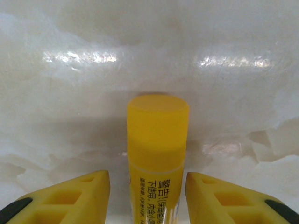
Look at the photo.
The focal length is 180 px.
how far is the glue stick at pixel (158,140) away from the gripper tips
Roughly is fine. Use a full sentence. The gap from the gripper tips to the glue stick at pixel (158,140) is around 4 centimeters.
